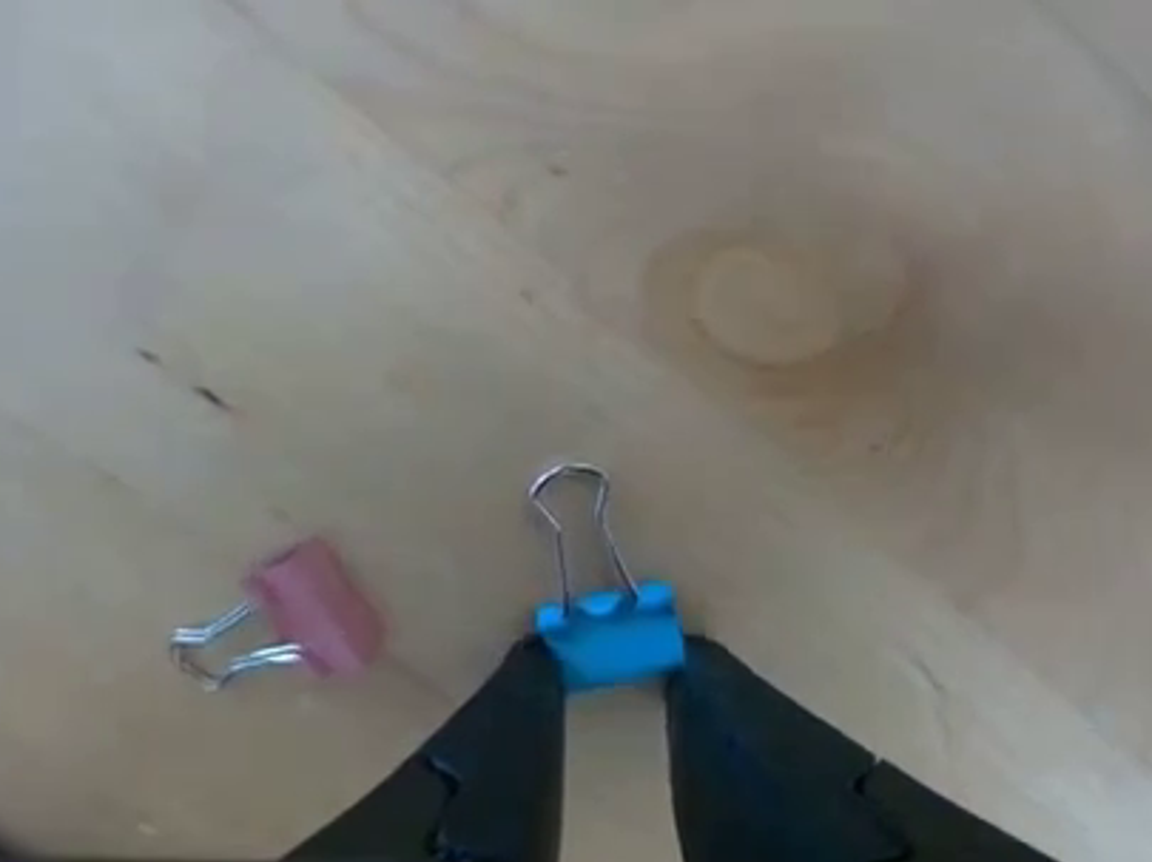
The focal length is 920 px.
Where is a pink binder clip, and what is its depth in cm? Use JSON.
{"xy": [300, 587], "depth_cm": 10.6}
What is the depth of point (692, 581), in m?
0.103
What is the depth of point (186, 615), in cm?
10.9
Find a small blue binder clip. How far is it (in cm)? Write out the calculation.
Pixel: (610, 630)
Edges: (571, 465), (621, 682)
Span in pixels = √((621 − 571)² + (682 − 465)²) = 223 px
Real span ≈ 2.4 cm
Depth = focal length × real span / span in pixels = 920 × 2.4 / 223 = 9.9 cm
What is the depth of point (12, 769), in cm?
12.0
